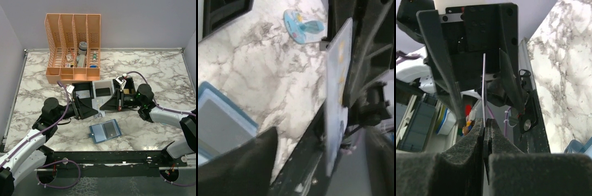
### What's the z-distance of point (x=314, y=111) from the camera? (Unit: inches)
20.7 inches

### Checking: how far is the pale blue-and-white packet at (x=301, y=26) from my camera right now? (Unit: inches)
22.5 inches

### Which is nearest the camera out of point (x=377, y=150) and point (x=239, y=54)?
point (x=377, y=150)

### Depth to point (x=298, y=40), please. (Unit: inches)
21.3 inches

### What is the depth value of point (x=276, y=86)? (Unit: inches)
17.4 inches

